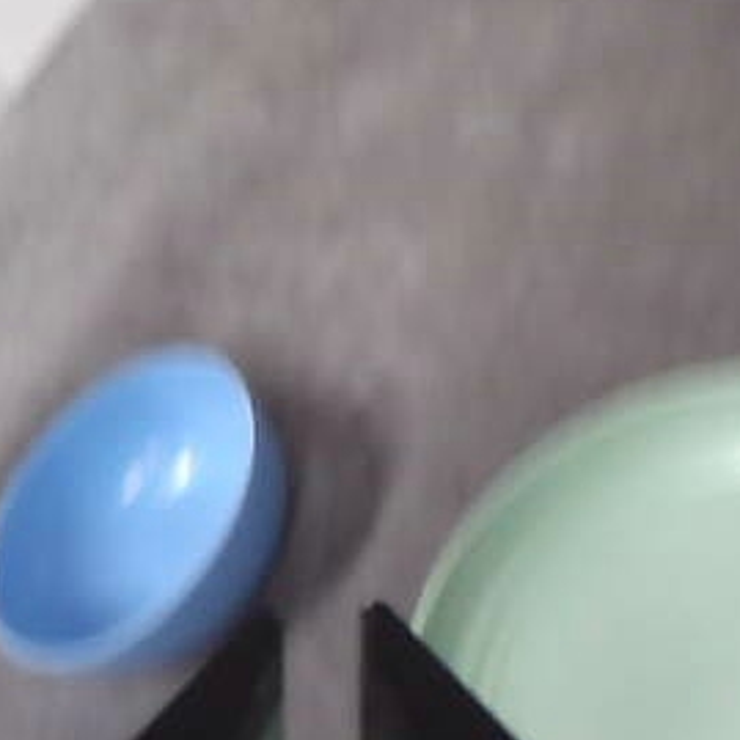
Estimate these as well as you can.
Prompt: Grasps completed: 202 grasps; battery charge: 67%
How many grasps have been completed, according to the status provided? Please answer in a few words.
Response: 202 grasps

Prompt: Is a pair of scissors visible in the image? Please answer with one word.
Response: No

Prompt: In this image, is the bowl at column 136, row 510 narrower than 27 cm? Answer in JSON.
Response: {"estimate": true}

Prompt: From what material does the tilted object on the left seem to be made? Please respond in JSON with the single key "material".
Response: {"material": "plastic"}

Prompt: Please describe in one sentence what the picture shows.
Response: A tilted blue bowl and part of a round, pale green dish are seen on a grey surface, with the dark tips of a gripper at the bottom edge.

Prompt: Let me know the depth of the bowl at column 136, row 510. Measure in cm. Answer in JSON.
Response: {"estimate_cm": 54}

